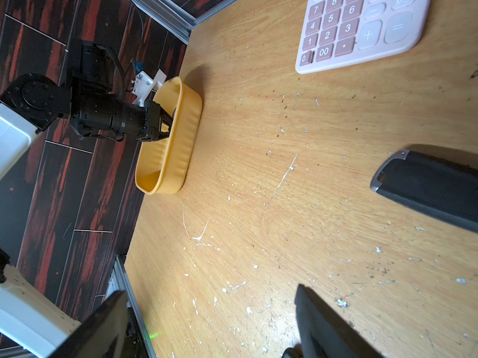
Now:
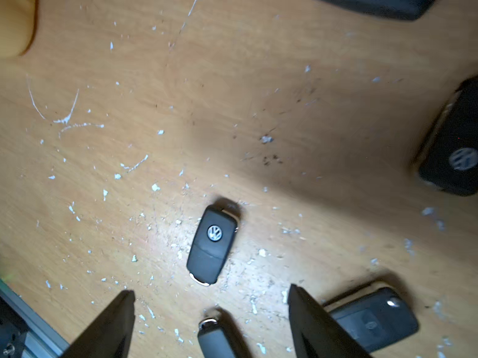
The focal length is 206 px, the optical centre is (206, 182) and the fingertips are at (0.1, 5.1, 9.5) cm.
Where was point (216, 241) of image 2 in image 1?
out of view
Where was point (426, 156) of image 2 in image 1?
out of view
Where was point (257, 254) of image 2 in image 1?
out of view
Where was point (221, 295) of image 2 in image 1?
out of view
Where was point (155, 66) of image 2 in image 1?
[254, 217]
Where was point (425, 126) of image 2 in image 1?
out of view
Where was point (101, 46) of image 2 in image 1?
[223, 197]
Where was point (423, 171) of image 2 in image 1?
out of view
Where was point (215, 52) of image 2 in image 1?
[297, 217]
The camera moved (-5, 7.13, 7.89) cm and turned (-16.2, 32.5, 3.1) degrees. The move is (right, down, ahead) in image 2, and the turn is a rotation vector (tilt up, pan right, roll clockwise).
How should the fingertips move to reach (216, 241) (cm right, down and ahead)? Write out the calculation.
Same point in image 1: out of view, so can't triangulate
Depth ≈ 17.6 cm
Right of the camera ≈ 0.9 cm
Down from the camera ≈ 4.7 cm
From the fingertips = (right, down, depth) − fingertips = (0.9, 4.7, 17.6) − (0.1, 5.1, 9.5) = (0.8, -0.4, 8.1) cm
Would the fingertips close on that exact spot? no
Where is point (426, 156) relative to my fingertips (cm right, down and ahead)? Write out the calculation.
Same point in image 1: out of view, so can't triangulate
Depth ≈ 12.8 cm
Right of the camera = (x − centre x) × depth / focal length = (426 − 206) × 12.8 / 206 = 13.7 cm
Down from the camera = (y − centre y) × depth / focal length = (156 − 182) × 12.8 / 206 = -1.6 cm
From the fingertips = (right, down, depth) − fingertips = (13.7, -1.6, 12.8) − (0.1, 5.1, 9.5) = (13.6, -6.7, 3.3) cm
Would the fingertips close on that exact spot? no
